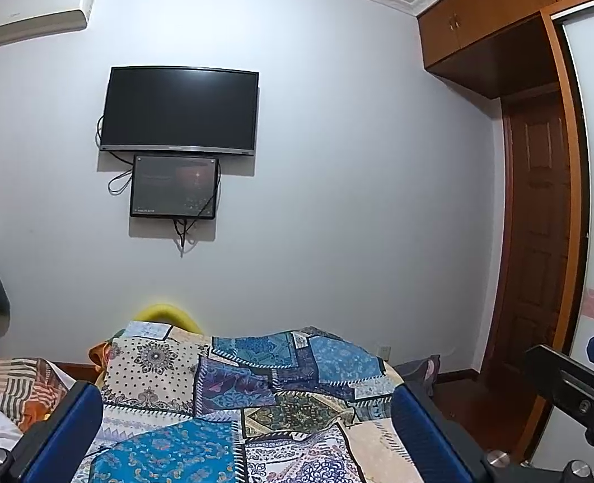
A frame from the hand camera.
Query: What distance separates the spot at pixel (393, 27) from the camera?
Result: 1.88 meters
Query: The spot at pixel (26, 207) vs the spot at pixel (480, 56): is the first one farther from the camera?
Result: No
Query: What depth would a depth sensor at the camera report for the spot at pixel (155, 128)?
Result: 1.44 meters
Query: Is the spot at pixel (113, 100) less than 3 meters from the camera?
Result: Yes
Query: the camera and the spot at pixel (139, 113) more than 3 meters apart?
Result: No
